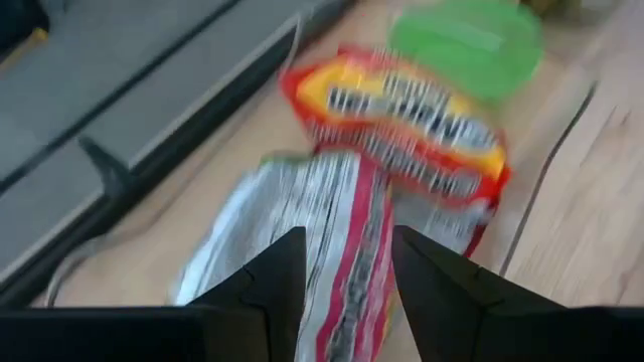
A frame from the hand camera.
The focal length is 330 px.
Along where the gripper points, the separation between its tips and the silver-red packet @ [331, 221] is 5.0 cm.
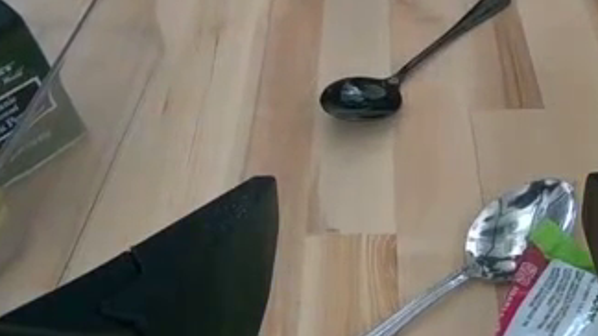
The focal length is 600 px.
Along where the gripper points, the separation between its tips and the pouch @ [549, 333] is 8.4 cm.
